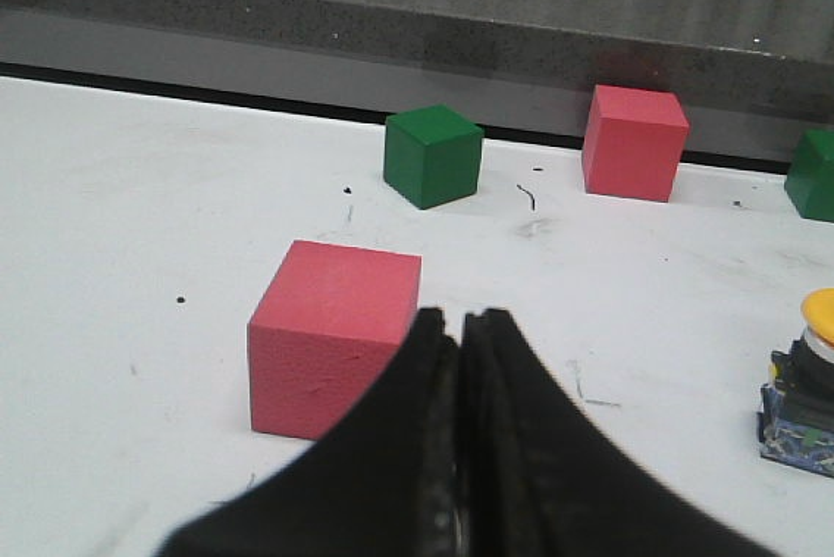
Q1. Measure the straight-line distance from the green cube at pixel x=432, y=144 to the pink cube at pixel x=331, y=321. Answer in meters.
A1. approx 0.192 meters

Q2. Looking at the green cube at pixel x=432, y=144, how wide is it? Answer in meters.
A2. Maybe 0.063 meters.

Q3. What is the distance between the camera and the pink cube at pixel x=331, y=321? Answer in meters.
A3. That's 0.279 meters.

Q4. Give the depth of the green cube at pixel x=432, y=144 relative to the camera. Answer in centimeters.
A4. The camera is 45.0 centimeters from the green cube at pixel x=432, y=144.

